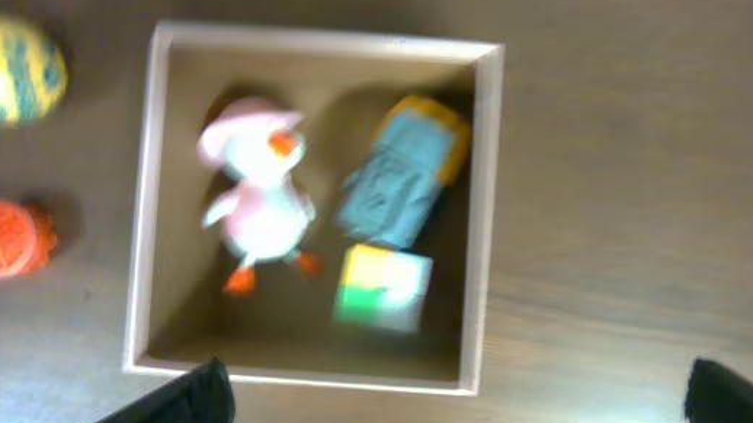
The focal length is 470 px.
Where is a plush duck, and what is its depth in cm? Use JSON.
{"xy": [250, 144], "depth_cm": 30.8}
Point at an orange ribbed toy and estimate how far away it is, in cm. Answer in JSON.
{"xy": [21, 236], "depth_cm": 33.5}
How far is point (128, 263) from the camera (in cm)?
35.5
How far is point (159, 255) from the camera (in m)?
0.27
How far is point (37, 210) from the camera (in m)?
0.35
